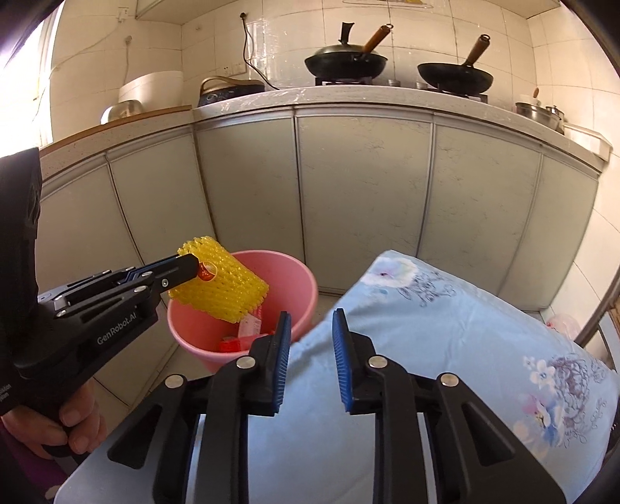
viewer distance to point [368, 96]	51 centimeters
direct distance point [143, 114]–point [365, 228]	78 centimeters
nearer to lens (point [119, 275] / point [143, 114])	point [119, 275]
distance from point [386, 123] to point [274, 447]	71 centimeters
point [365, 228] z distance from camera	76 centimeters
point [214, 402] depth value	5 centimeters
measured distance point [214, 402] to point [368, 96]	68 centimeters
